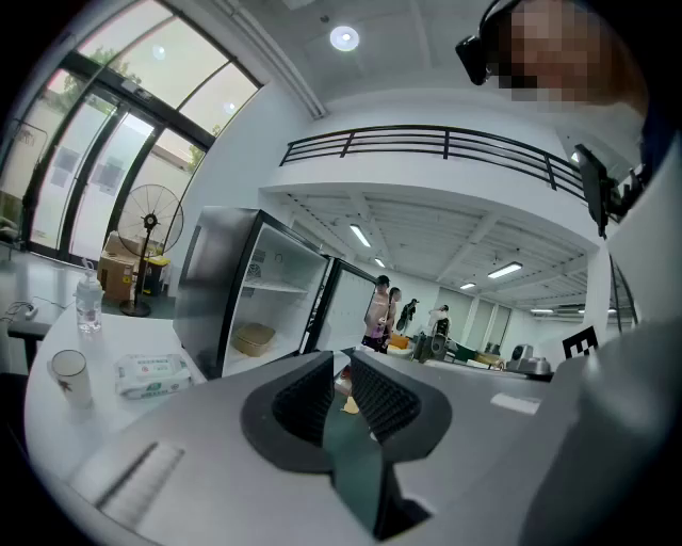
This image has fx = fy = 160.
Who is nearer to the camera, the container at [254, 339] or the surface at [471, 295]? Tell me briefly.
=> That's the container at [254, 339].
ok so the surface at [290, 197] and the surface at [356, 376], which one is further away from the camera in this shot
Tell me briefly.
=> the surface at [290, 197]
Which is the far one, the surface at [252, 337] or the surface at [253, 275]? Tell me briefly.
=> It would be the surface at [253, 275].
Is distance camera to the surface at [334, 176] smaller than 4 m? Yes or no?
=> yes
